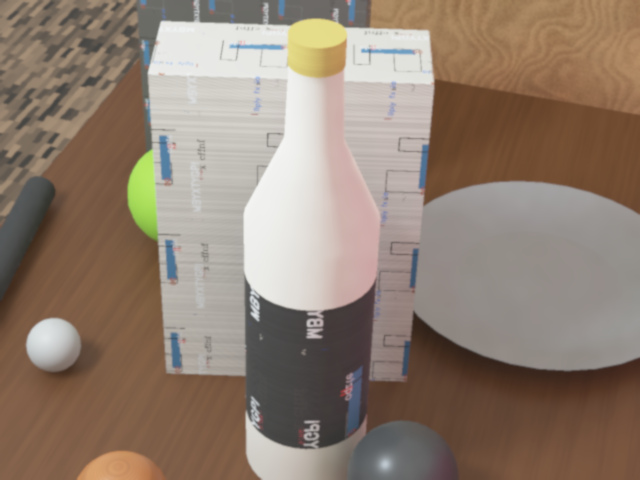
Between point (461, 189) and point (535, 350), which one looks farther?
point (461, 189)

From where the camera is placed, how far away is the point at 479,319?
0.94 metres

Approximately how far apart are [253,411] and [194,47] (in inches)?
8.72

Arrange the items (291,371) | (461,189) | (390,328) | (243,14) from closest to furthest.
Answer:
(291,371)
(390,328)
(243,14)
(461,189)

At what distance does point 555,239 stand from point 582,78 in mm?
311

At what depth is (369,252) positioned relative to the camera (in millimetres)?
713

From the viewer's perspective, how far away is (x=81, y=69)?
2508 mm

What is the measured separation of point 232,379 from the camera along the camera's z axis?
0.89m

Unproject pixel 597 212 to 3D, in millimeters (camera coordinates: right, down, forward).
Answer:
(219, -22, 1026)

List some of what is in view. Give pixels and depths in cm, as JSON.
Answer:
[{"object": "bottle", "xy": [309, 278], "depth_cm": 70.2}]

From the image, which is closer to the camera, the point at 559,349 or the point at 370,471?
the point at 370,471

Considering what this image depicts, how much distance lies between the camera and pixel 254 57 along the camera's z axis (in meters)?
0.76

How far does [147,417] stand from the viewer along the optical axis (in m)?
0.86

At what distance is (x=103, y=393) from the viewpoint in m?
0.87

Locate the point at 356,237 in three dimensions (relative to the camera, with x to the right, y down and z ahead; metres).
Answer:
(0.020, -0.001, 0.700)

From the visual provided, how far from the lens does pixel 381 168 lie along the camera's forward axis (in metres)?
0.78

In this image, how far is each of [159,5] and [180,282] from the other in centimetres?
23.4

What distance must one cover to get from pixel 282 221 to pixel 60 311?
11.90 inches
